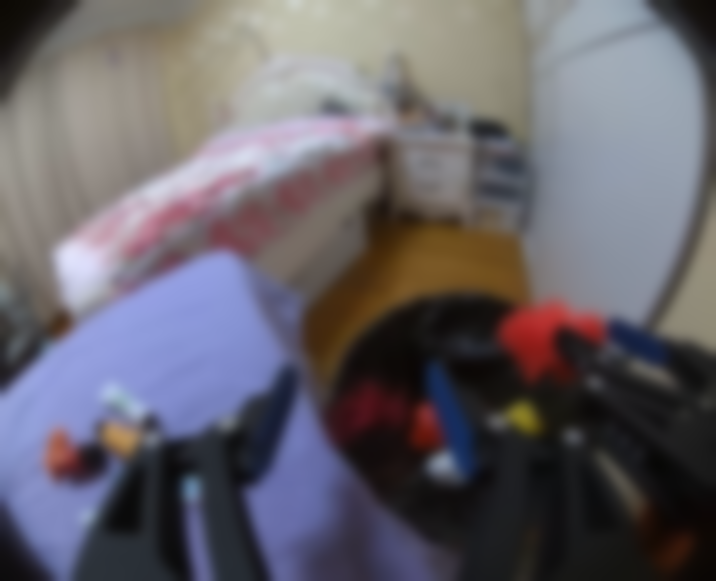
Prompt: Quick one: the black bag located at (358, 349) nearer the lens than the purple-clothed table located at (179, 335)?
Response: No.

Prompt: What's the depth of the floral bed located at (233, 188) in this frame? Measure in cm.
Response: 65.5

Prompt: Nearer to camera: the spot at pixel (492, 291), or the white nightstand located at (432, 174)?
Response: spot at pixel (492, 291)

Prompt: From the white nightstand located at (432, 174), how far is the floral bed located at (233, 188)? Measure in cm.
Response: 119.2

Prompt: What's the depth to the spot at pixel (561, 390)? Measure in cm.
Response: 23.0

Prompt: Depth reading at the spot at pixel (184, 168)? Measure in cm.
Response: 142.7

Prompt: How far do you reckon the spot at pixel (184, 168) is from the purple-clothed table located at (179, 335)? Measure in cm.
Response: 185.7

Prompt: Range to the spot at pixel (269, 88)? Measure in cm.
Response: 169.7

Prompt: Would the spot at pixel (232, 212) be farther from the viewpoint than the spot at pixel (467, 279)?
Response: No.

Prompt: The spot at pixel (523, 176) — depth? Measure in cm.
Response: 128.7

